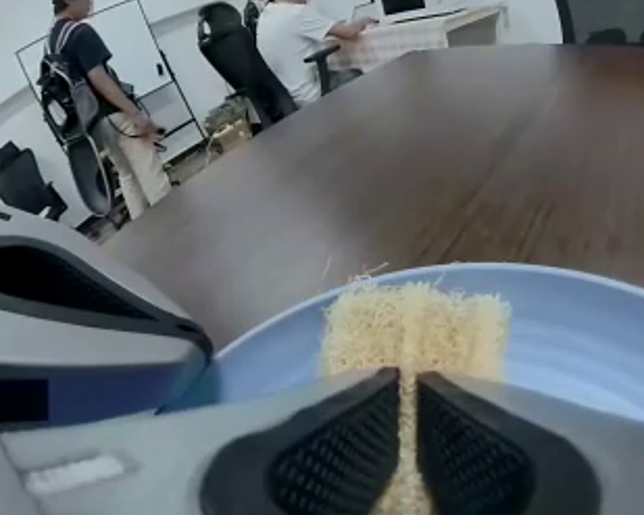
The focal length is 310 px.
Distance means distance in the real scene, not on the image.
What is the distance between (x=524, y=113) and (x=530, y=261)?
0.21 m

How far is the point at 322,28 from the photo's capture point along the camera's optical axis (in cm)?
154.4

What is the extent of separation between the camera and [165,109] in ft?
10.91

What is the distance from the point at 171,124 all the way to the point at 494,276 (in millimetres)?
4071

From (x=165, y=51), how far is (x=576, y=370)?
4170mm

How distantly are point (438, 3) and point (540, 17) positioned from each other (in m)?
1.13

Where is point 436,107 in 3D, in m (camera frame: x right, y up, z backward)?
(0.131, 0.179, -0.331)

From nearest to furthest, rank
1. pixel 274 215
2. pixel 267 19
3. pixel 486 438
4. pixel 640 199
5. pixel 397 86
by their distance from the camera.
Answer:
pixel 486 438, pixel 640 199, pixel 274 215, pixel 397 86, pixel 267 19

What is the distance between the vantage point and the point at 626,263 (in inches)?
4.52

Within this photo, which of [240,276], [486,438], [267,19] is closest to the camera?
[486,438]

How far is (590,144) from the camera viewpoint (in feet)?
0.60

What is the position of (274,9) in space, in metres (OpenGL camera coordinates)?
(-0.344, 1.383, -1.520)

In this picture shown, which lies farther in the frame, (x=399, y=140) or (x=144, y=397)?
(x=399, y=140)

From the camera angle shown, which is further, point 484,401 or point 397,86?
point 397,86

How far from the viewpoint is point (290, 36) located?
1.56m

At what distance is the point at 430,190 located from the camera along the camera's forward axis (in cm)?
22.1

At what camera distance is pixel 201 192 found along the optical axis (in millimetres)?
382

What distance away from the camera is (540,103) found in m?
0.26

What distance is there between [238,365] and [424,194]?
0.545ft

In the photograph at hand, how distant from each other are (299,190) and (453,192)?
0.14 metres

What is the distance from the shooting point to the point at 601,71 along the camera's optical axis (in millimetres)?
268

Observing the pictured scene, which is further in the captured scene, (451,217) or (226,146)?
(226,146)

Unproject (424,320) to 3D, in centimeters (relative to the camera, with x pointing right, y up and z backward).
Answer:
(3.9, -2.5, -11.9)
